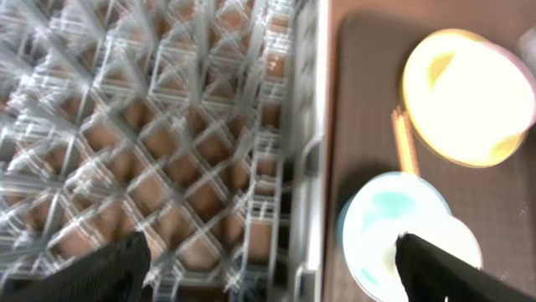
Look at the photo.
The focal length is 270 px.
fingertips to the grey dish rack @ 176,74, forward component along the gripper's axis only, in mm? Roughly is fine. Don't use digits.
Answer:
two hundred twenty-five millimetres
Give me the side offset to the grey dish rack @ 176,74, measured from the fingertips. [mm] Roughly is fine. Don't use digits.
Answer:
left: one hundred millimetres
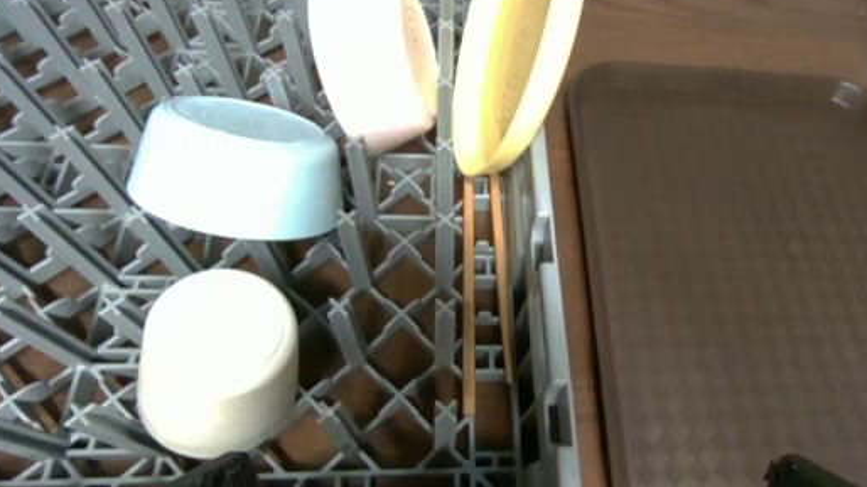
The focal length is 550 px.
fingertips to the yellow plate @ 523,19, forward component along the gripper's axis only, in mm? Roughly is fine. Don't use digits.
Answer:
two hundred fifty-six millimetres
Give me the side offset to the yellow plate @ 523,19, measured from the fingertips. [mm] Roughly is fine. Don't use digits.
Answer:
right: nine millimetres
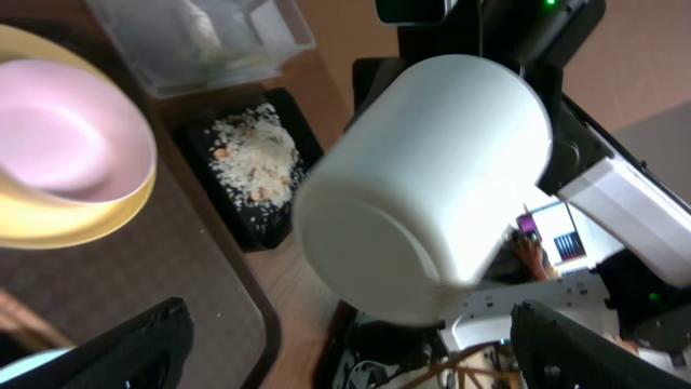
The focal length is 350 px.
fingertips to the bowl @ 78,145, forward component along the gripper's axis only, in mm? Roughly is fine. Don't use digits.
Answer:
two hundred twenty-four millimetres
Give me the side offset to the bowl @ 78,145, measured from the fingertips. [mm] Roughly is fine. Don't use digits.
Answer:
left: two hundred thirty-nine millimetres
